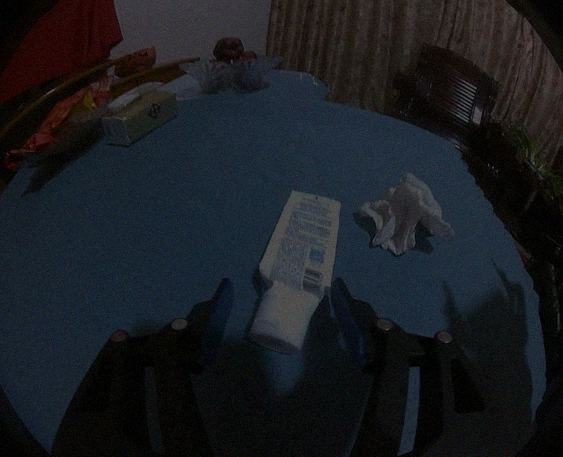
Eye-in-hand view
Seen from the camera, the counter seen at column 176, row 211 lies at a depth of 0.173 meters.
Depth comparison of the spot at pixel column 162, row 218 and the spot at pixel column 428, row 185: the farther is the spot at pixel column 428, row 185.
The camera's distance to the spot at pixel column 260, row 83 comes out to 0.474 meters.
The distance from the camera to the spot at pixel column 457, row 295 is 0.132 meters.
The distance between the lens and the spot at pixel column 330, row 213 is 0.178 meters.
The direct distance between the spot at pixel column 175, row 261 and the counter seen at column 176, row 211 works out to 0.053 meters.
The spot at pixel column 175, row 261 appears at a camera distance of 0.141 meters.
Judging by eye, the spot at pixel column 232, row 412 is 0.082 meters from the camera.
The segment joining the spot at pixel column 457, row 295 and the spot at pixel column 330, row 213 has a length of 0.135 meters.
